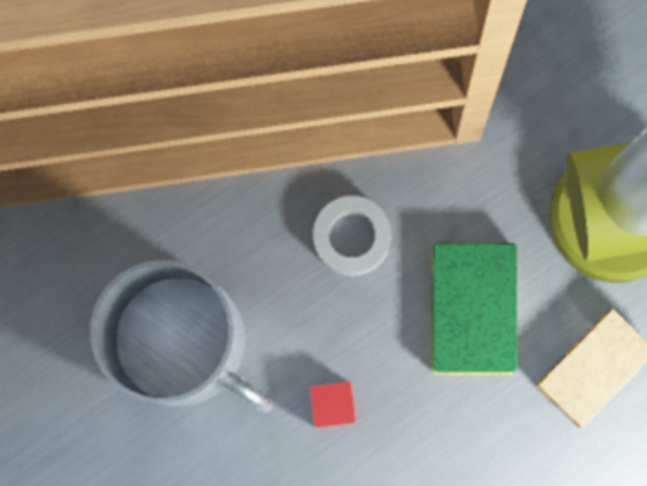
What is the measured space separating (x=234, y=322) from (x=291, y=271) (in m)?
0.095

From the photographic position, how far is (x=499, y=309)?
3.950ft

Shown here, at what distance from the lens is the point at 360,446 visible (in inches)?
48.06

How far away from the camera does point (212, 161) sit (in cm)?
122.8

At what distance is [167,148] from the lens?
1230 millimetres

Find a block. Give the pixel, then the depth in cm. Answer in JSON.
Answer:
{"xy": [333, 404], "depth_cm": 119.7}

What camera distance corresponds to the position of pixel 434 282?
120.7 cm

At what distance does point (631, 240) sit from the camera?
3.629ft

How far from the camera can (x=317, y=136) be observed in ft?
4.028

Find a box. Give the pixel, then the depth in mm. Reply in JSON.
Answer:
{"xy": [594, 368], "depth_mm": 1190}

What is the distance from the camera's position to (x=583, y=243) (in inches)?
44.30

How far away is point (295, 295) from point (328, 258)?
38mm

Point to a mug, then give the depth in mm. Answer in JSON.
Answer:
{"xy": [170, 337], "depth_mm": 1229}

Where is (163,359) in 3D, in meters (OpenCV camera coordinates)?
(-0.108, 0.078, 1.227)

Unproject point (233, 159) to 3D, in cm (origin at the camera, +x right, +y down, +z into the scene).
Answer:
(-6.1, -5.6, 122.8)
